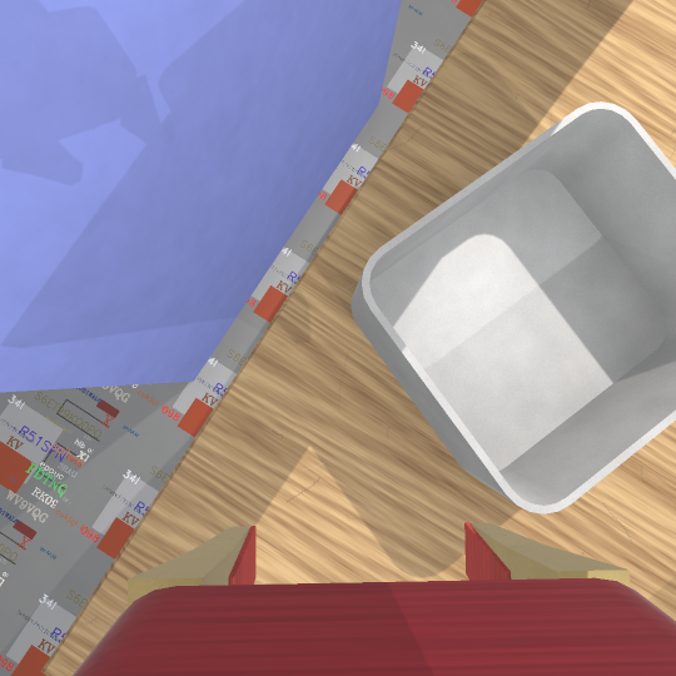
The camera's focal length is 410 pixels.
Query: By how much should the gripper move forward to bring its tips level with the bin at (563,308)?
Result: roughly 3.0 inches
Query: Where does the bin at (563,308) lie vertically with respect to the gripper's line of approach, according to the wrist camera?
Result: 3.4 inches up
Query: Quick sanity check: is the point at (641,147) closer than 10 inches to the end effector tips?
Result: yes
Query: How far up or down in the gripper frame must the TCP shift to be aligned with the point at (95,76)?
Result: 11.1 inches up
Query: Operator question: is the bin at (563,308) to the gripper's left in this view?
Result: no
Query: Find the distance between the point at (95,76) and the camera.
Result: roughly 12.7 inches
